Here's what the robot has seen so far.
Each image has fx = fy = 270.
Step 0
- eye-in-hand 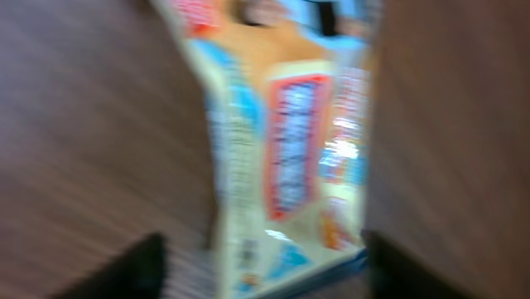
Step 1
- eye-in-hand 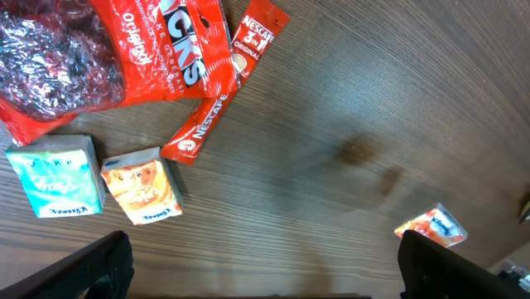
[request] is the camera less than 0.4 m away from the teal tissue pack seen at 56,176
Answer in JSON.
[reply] {"result": true}
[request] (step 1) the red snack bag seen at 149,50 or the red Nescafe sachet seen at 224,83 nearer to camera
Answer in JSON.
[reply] {"result": "red snack bag"}
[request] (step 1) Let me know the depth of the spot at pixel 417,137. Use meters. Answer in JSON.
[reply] {"result_m": 0.35}
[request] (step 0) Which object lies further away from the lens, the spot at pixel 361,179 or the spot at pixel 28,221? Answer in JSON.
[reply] {"result": "spot at pixel 361,179"}
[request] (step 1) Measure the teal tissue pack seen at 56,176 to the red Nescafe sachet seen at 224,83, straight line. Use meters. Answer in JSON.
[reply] {"result_m": 0.15}
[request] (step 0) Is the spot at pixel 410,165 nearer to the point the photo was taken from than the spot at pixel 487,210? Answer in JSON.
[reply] {"result": true}
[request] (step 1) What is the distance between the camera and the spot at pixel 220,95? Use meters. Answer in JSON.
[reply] {"result_m": 0.22}
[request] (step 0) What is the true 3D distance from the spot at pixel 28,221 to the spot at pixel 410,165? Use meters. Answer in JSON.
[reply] {"result_m": 0.27}
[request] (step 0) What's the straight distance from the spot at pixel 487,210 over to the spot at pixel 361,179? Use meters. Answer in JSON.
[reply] {"result_m": 0.15}
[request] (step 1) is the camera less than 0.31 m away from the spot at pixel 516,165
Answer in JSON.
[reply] {"result": false}
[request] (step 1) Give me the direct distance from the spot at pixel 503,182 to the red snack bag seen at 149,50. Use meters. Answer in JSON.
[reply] {"result_m": 0.62}
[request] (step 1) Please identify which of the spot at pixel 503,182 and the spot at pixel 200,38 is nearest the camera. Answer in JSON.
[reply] {"result": "spot at pixel 200,38"}
